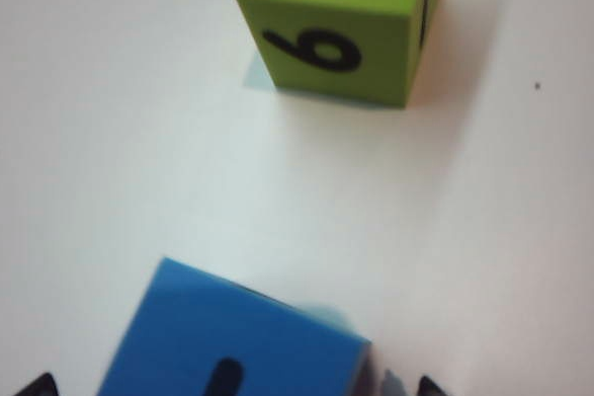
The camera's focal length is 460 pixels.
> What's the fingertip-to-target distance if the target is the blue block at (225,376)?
Around 0.4 centimetres to the blue block at (225,376).
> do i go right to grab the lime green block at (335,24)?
Yes
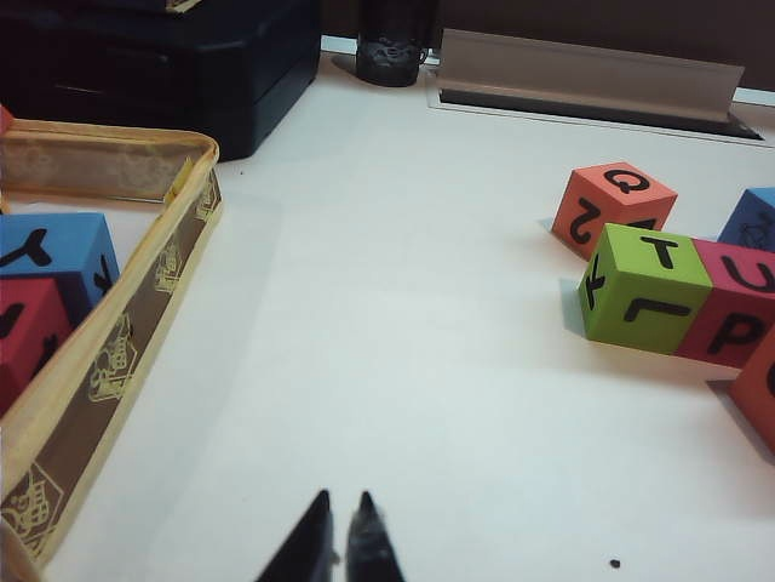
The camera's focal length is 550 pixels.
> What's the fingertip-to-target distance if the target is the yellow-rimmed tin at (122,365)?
Around 18.7 centimetres to the yellow-rimmed tin at (122,365).
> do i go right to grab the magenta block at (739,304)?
Yes
